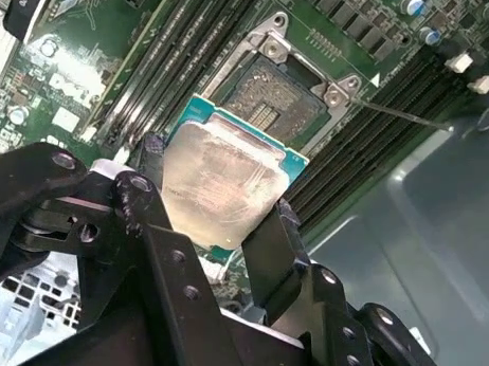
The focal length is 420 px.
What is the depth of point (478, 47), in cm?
22.4
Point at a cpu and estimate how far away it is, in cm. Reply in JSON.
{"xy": [222, 184], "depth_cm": 14.2}
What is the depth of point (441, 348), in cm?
18.7
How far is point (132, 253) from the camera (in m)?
0.092
